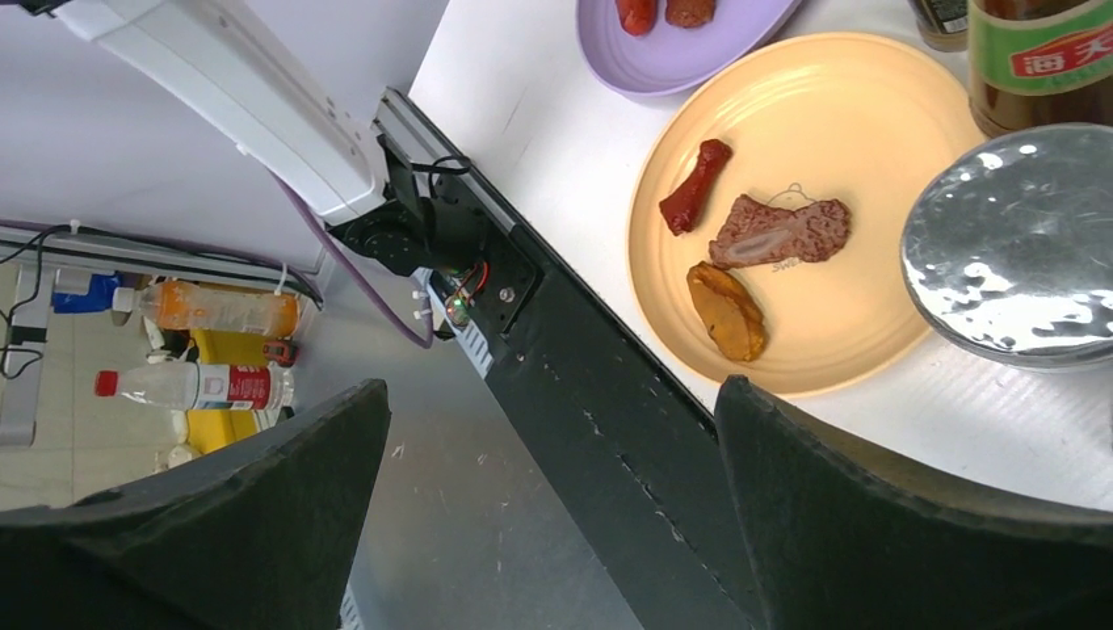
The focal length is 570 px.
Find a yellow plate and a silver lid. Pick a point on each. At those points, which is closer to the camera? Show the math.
Yellow plate: at (840, 118), depth ~ 30.9 cm
Silver lid: at (1017, 250), depth ~ 13.6 cm
Compare the depths: 13.6 < 30.9
Answer: silver lid
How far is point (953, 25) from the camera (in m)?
0.261
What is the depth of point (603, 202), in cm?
43.7
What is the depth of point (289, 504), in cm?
9.4
